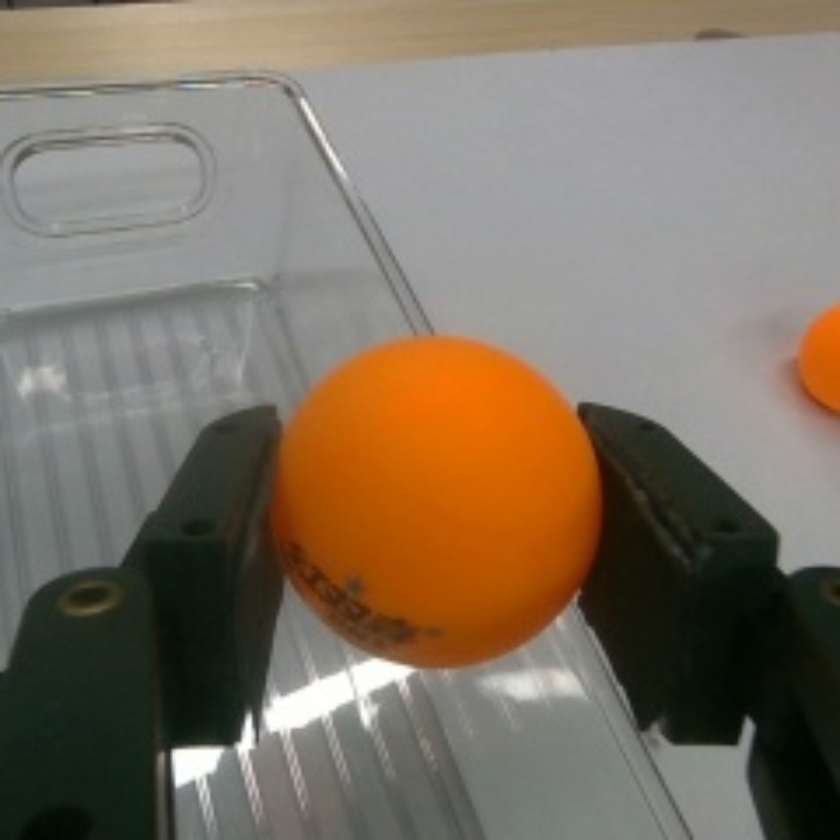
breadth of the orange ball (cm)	3.3
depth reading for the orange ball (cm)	6.7
